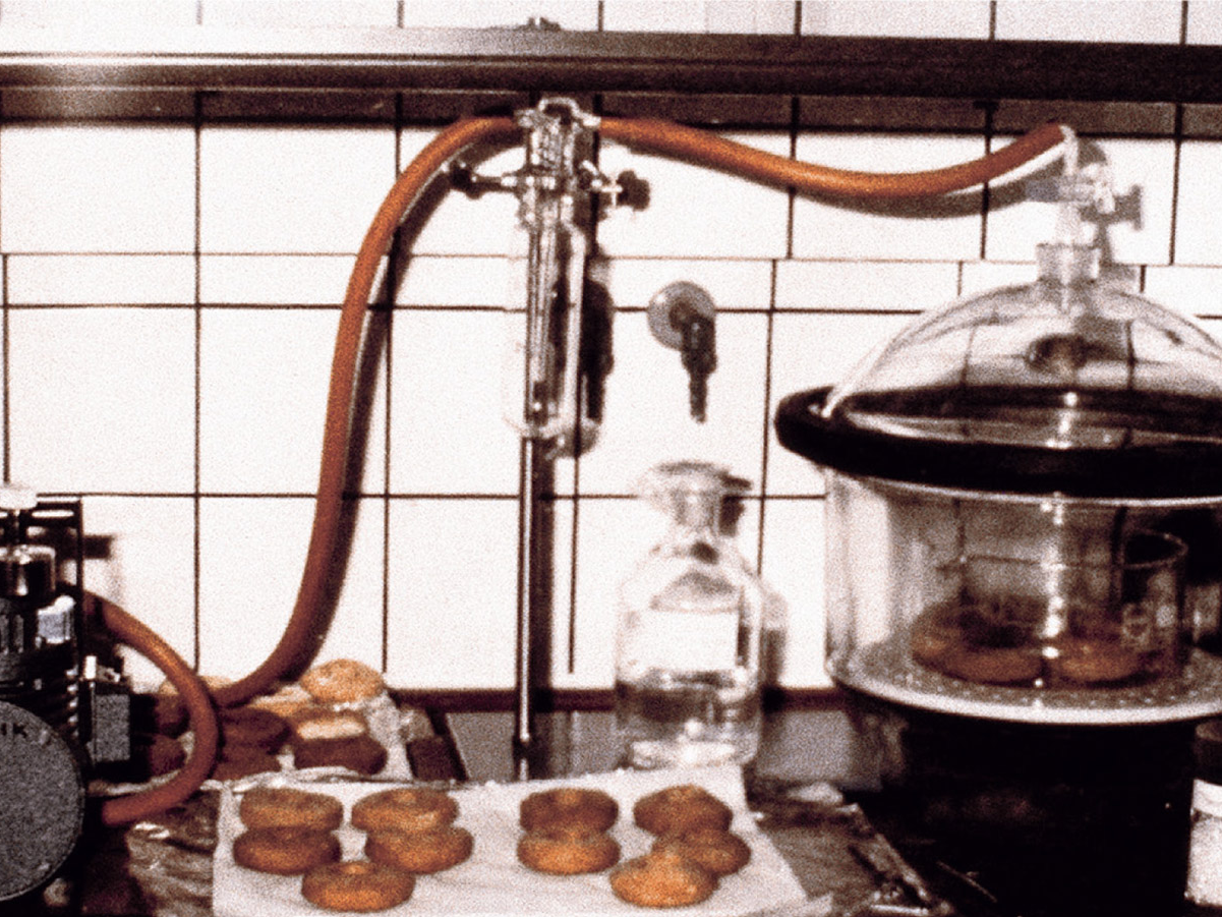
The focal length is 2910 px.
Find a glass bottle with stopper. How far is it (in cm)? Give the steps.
Pixel: (692, 633)
Edges: (689, 764), (698, 463)
Size in pixels = sqrt((698 - 689)**2 + (764 - 463)**2) = 301 px
True size ~ 21.8 cm
Depth = focal length * true size / size in pixels = 2910 * 21.8 / 301 = 210.8 cm
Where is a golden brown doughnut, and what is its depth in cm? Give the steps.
Pixel: (971, 647)
Edges: (913, 627), (1041, 670)
Size in pixels = sqrt((1041 - 913)**2 + (670 - 627)**2) = 135 px
True size ~ 9.0 cm
Depth = focal length * true size / size in pixels = 2910 * 9.0 / 135 = 194.0 cm
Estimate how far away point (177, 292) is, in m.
2.193
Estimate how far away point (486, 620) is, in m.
2.276
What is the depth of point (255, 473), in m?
2.226
